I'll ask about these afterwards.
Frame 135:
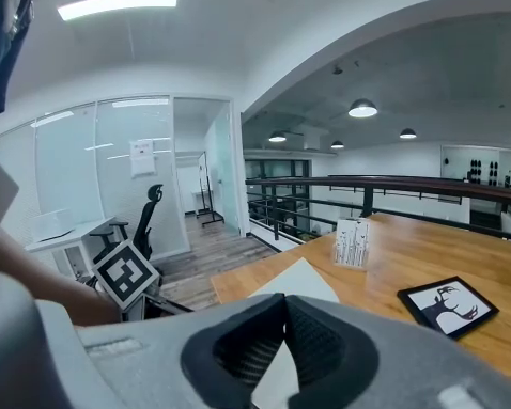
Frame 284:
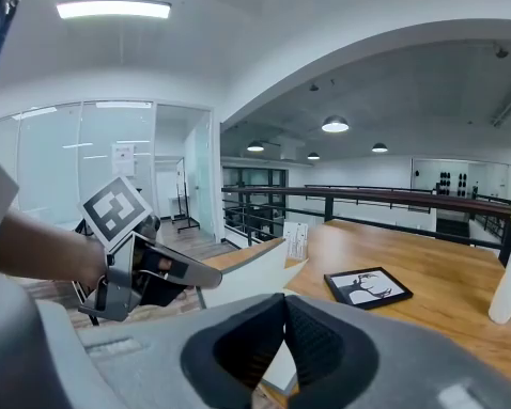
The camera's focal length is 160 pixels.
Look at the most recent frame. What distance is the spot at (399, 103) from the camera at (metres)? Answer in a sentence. The picture puts the spot at (399, 103) at a depth of 2.66 metres.
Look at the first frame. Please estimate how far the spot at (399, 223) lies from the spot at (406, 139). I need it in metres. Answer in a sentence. The actual distance between the spot at (399, 223) and the spot at (406, 139) is close to 5.64 metres.
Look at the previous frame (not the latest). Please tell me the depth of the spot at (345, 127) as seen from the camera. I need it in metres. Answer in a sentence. Judging by eye, the spot at (345, 127) is 4.90 metres from the camera.
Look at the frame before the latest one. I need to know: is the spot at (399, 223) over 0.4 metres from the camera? yes
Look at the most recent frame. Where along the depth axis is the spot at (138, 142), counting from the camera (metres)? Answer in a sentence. The distance from the camera to the spot at (138, 142) comes out to 2.13 metres.
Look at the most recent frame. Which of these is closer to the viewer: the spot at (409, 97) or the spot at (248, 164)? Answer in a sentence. In the comparison between the spot at (409, 97) and the spot at (248, 164), the closer to the camera is the spot at (409, 97).
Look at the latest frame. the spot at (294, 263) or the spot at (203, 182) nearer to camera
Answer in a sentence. Comparing the spot at (294, 263) with the spot at (203, 182), the nearer to the camera is the spot at (294, 263).
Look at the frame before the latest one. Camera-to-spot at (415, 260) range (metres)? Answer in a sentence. The spot at (415, 260) lies at roughly 0.33 metres from the camera.
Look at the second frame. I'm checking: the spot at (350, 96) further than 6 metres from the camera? no
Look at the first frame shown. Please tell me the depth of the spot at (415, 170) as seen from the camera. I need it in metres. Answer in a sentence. Looking through the camera, the spot at (415, 170) is about 3.68 metres away.
